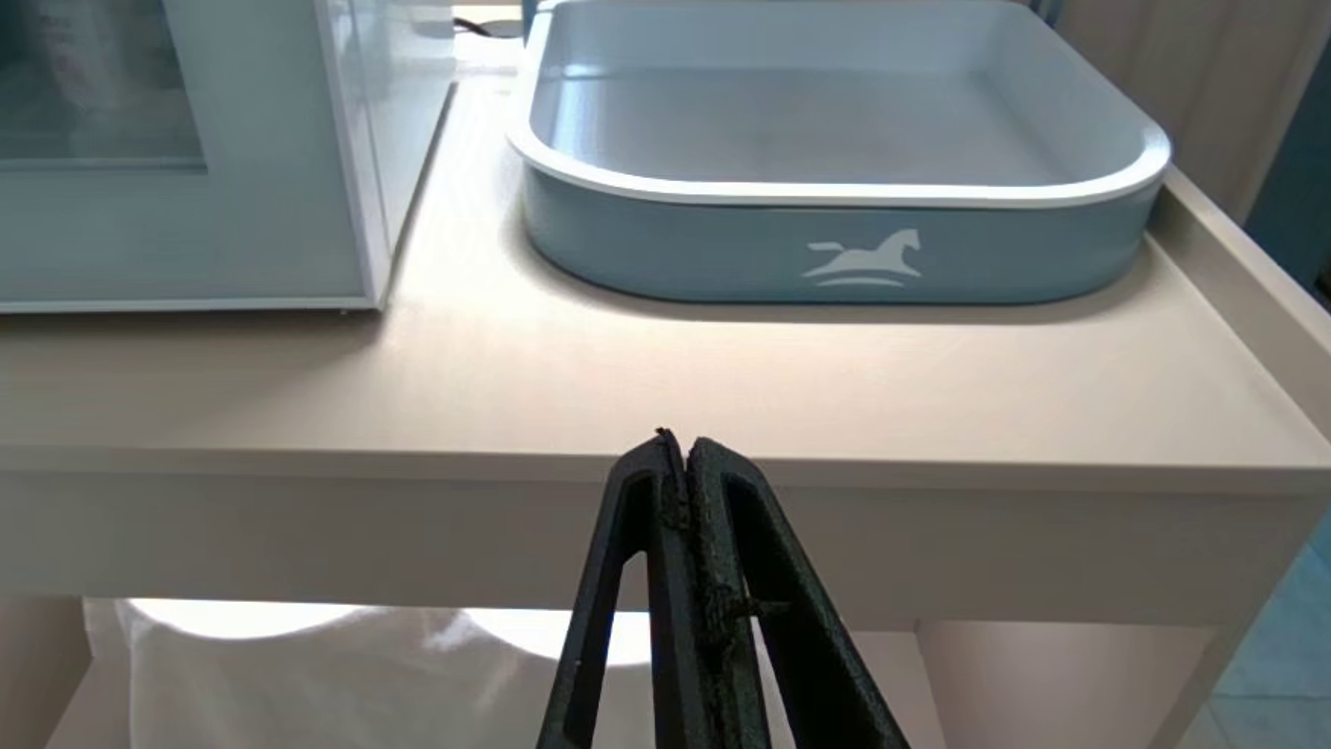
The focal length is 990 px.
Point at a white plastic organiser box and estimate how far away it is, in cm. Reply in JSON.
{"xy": [790, 151], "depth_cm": 64.0}
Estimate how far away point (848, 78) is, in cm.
72.2
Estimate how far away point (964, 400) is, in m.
0.43
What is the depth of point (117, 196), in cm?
42.7
